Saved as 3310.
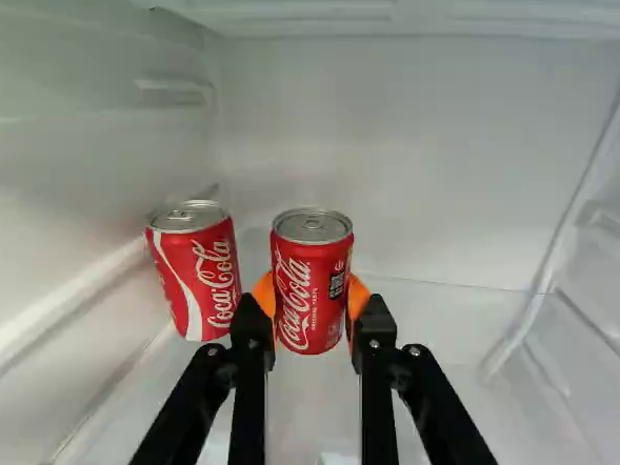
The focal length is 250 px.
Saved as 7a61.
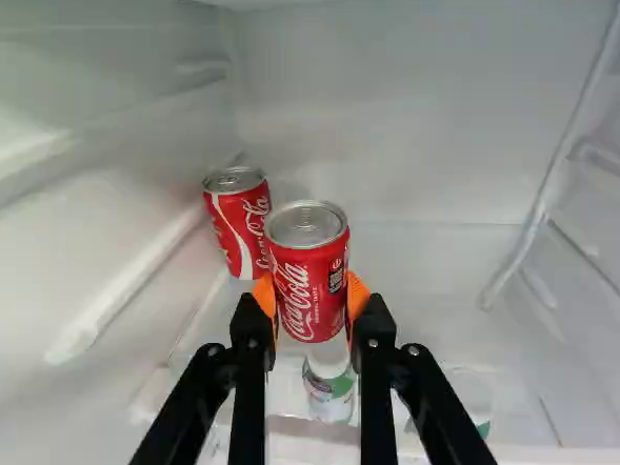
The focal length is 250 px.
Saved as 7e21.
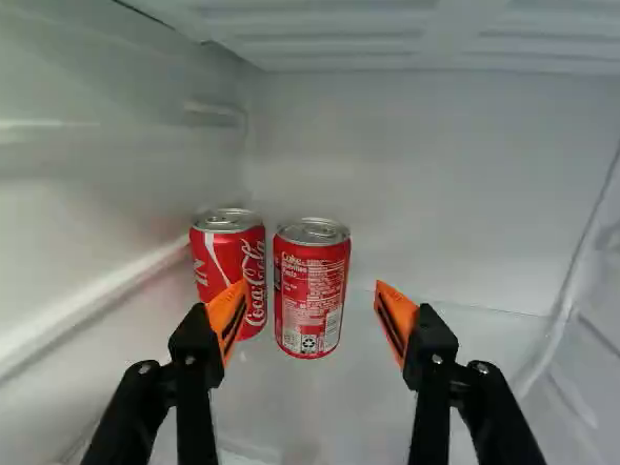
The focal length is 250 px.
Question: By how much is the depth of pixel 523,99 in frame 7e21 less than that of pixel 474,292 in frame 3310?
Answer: 2.7 in

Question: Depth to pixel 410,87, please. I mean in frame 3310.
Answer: 8.8 in

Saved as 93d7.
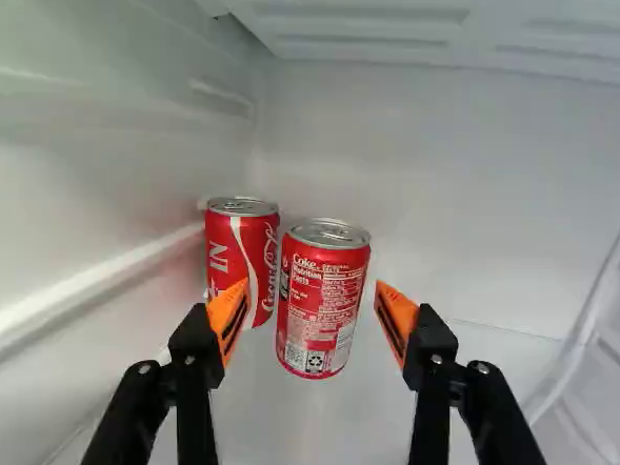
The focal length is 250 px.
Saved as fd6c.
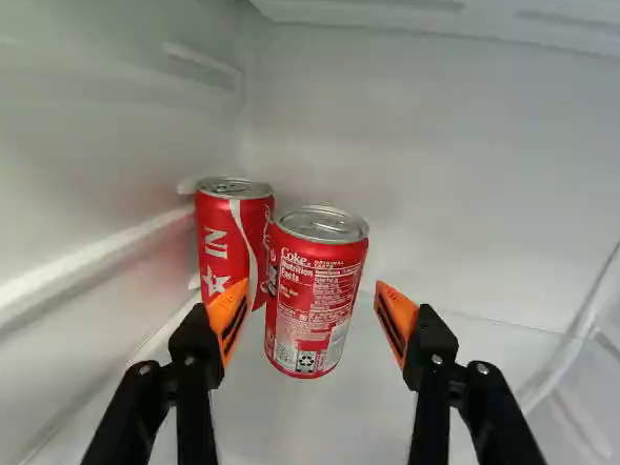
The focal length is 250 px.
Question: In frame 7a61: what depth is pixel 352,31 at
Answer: 9.7 in

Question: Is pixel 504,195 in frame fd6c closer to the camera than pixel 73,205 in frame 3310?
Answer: no

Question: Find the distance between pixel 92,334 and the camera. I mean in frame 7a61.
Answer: 5.4 in

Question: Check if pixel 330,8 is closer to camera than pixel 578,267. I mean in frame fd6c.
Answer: yes

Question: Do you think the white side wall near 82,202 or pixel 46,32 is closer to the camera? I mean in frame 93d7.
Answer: pixel 46,32

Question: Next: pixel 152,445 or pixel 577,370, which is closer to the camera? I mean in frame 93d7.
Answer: pixel 152,445

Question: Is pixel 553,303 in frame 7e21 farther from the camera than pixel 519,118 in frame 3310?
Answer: yes

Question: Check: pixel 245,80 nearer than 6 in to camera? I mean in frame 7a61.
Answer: no

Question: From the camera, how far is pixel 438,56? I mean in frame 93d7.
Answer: 7.5 in

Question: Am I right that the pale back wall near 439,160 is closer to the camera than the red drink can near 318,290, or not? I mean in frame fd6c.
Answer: no

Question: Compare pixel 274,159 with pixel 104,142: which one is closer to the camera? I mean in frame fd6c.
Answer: pixel 104,142

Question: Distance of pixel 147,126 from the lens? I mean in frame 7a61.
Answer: 7.1 in

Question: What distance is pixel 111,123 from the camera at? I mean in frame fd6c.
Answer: 5.0 in

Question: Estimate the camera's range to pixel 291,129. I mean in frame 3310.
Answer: 10.0 in

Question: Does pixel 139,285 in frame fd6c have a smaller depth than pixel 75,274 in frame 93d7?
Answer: no

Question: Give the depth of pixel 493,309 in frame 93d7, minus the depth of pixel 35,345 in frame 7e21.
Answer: 5.8 in

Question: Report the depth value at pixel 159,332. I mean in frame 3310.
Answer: 8.2 in

